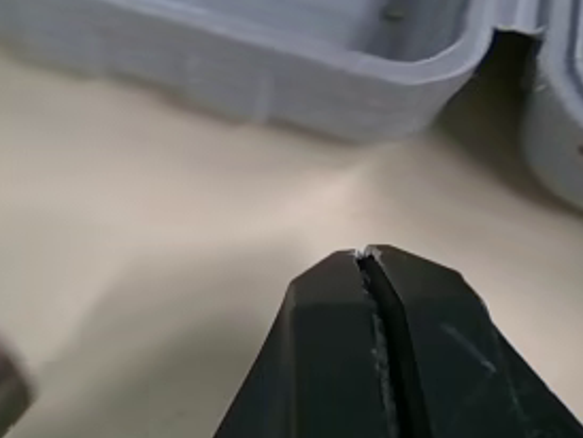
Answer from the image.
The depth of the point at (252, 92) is 0.132 metres.
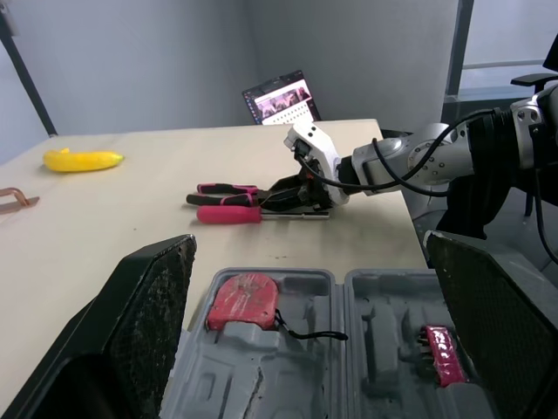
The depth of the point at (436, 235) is 0.097 metres.
